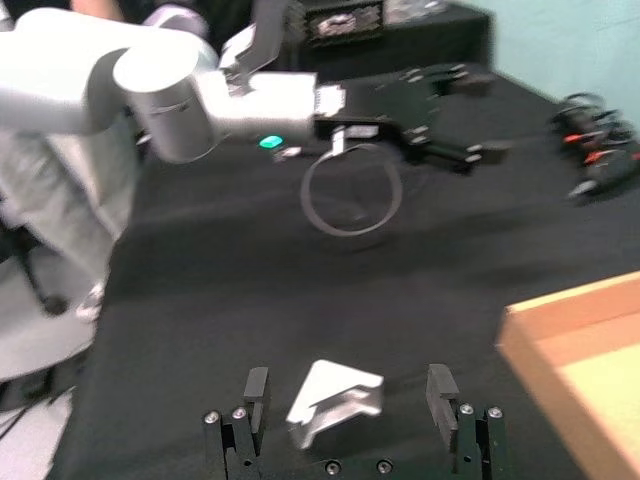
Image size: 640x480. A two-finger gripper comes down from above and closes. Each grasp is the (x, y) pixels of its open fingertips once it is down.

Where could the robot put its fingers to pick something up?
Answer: [[272, 448], [385, 379]]

